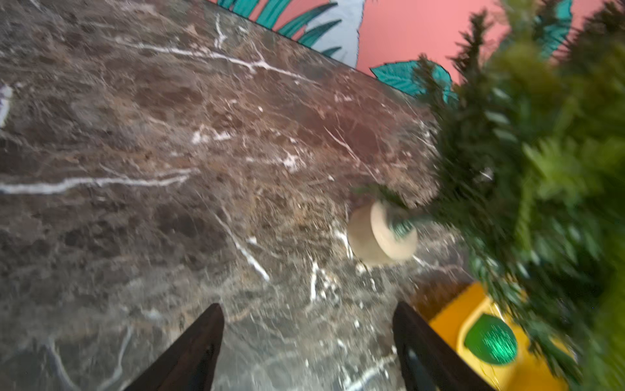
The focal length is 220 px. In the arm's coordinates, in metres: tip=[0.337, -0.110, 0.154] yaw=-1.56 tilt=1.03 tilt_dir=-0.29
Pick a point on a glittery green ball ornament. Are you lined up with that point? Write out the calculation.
Glittery green ball ornament: pixel (491, 340)
Spot straight below the gripper: (240, 314)
Offset right in the image ≈ 0.303 m
Offset up in the image ≈ -0.027 m
Image right, in the arm's axes = (cos(yaw), sin(yaw)) = (cos(-1.56), sin(-1.56)) = (0.011, -1.000)
Image up, in the arm's axes = (-sin(yaw), cos(yaw)) = (1.000, 0.011)
Move = offset right × image right + offset up × image up = 0.303 × (0.011, -1.000) + (-0.027) × (1.000, 0.011) = (-0.024, -0.303) m
Target = tip + move = (0.337, -0.110) + (-0.024, -0.303) = (0.313, -0.413) m
Distance to move = √((-0.024)² + (-0.303)²) = 0.304 m
Lined up (within 0.02 m)? 0.304 ≥ 0.02, so no
